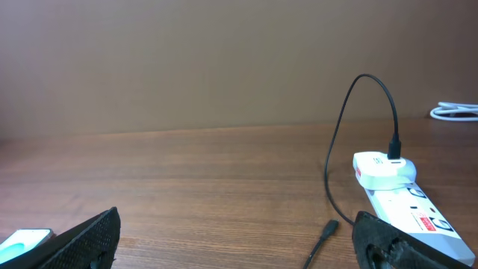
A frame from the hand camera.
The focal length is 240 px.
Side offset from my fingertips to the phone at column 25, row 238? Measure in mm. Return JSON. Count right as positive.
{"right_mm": -317}

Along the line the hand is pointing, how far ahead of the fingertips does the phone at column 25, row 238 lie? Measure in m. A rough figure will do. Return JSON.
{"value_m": 0.19}

